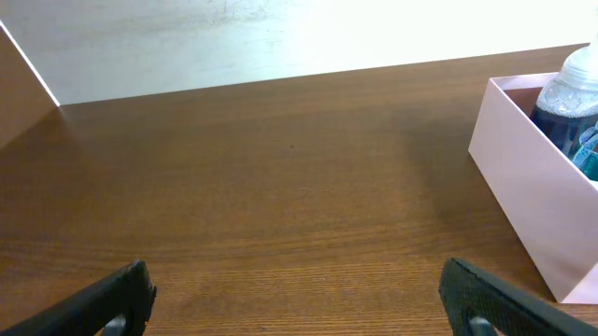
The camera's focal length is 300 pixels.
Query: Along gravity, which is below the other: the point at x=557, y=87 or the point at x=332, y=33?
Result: the point at x=332, y=33
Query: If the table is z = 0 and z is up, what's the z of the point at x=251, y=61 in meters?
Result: about 0.04 m
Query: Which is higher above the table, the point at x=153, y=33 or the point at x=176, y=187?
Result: the point at x=153, y=33
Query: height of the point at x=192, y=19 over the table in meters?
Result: about 0.13 m
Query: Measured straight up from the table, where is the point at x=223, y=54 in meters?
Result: about 0.06 m
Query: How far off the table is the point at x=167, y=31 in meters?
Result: about 0.11 m
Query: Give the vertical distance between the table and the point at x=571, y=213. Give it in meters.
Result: about 0.07 m
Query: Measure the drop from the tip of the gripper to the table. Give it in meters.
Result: about 0.16 m
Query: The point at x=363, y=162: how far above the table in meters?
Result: about 0.00 m
